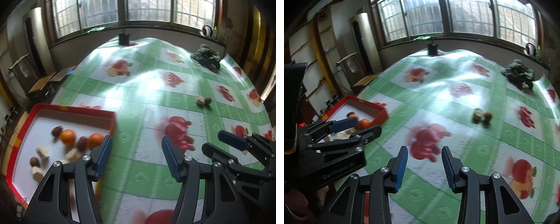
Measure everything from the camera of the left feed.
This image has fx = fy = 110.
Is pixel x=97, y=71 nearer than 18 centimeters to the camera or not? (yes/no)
no
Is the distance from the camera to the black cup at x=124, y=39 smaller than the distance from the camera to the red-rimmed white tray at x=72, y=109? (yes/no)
no
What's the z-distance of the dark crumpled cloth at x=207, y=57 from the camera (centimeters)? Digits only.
40.0
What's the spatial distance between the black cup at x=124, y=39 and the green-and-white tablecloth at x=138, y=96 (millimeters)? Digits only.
347
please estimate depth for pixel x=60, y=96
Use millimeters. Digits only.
263
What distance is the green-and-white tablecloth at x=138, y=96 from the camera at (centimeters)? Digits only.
27.2
